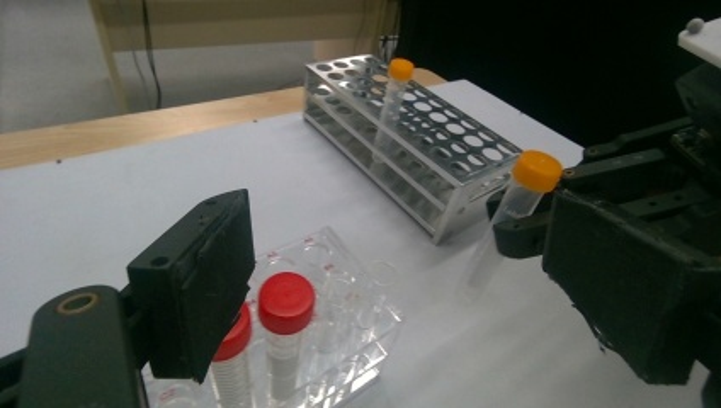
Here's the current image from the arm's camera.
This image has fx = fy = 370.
Query: delta depth the surface at <500, 218> vs the surface at <667, 305>? Use meters.
Result: 0.133
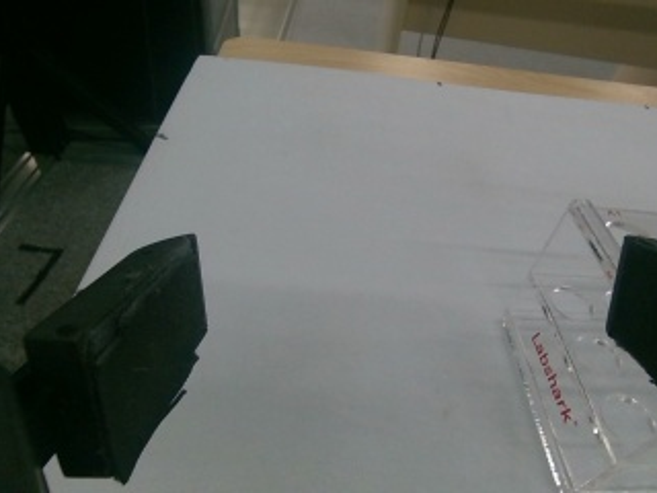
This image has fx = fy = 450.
Query: delta depth the surface at <132, 48> vs the surface at <413, 218>? Use meters.
Result: 0.930
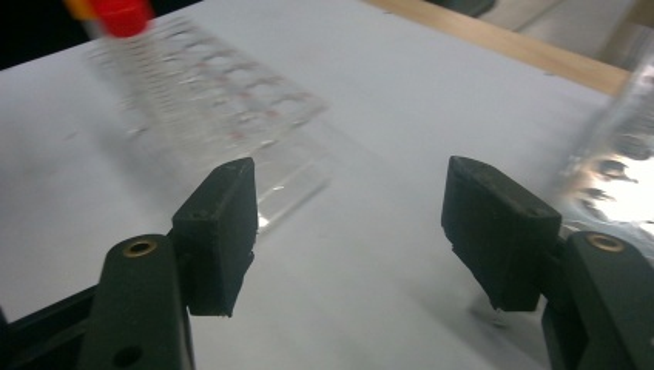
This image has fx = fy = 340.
Query: delta depth the surface at <502, 105> vs the surface at <437, 232>? Use meters.
Result: 0.080
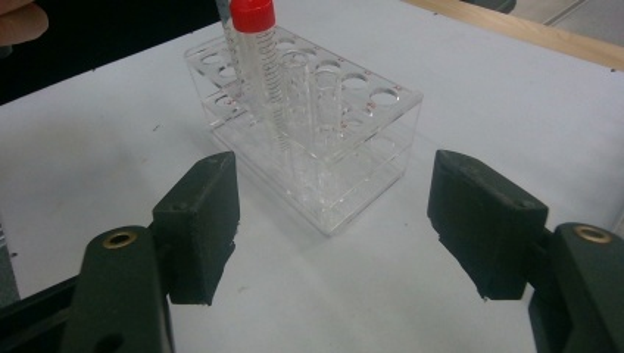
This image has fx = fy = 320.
Query: delta depth the surface at <396, 309> vs the surface at <479, 194>? Use meters.
Result: 0.101
